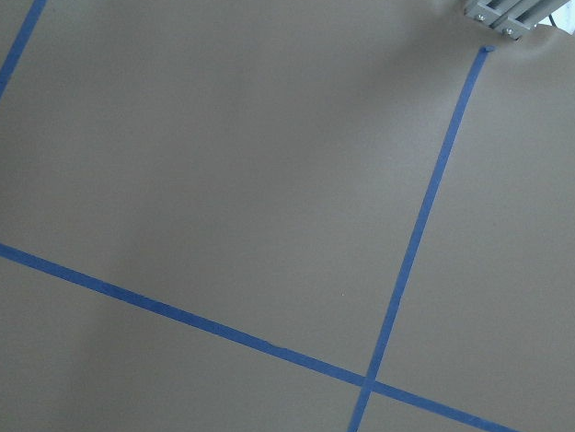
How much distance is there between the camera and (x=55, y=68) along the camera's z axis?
1.230 feet

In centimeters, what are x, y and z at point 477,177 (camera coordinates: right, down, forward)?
(18.9, -3.9, 42.6)

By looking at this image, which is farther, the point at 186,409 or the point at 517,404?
the point at 517,404

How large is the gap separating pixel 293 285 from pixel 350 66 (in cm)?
21.6

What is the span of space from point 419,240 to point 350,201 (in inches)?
3.08

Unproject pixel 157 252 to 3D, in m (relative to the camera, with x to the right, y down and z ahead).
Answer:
(-0.115, 0.033, 0.378)

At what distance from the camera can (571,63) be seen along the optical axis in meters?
0.45

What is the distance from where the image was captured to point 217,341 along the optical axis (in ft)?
1.25

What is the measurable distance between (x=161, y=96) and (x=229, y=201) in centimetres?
11.3

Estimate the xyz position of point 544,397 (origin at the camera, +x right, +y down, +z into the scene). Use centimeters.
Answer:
(25.5, 18.0, 42.2)

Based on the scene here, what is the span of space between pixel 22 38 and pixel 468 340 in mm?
494

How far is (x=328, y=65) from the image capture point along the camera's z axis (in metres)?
0.41

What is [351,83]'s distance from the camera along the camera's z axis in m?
0.41

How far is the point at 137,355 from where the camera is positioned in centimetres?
37.0

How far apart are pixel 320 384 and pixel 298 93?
0.27 m

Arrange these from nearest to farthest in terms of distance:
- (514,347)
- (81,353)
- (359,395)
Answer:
1. (81,353)
2. (359,395)
3. (514,347)

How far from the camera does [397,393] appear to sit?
15.79 inches

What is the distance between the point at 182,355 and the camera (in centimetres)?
37.6

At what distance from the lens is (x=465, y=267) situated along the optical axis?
41.9 cm

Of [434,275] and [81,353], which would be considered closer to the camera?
[81,353]

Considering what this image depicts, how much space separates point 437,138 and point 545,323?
0.705 feet

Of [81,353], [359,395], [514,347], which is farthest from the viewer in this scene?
[514,347]

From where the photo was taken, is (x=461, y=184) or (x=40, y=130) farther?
(x=461, y=184)
